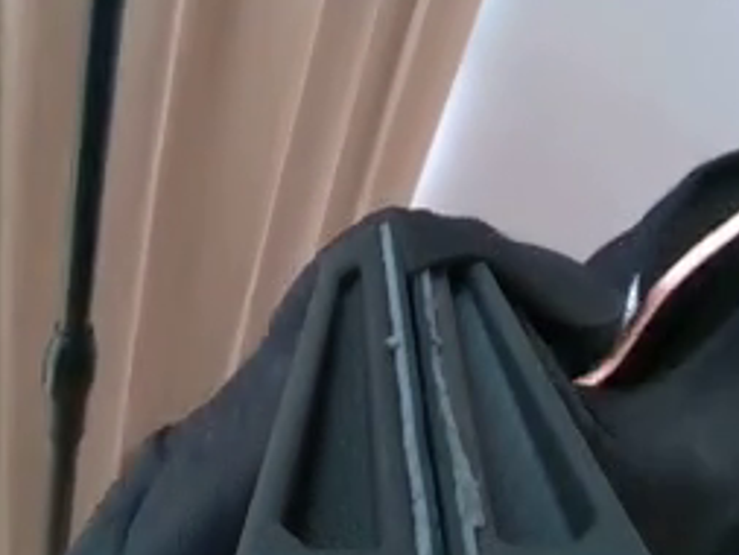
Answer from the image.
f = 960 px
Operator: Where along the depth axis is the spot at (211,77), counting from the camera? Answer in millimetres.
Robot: About 914 millimetres.
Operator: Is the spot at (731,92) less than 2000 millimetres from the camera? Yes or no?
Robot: yes
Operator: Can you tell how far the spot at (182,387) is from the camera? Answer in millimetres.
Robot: About 1192 millimetres.
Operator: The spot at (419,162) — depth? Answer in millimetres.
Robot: The depth is 1603 millimetres.
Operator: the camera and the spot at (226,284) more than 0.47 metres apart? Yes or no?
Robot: yes
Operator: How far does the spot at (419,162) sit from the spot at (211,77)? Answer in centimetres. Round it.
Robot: Straight line: 73 centimetres.
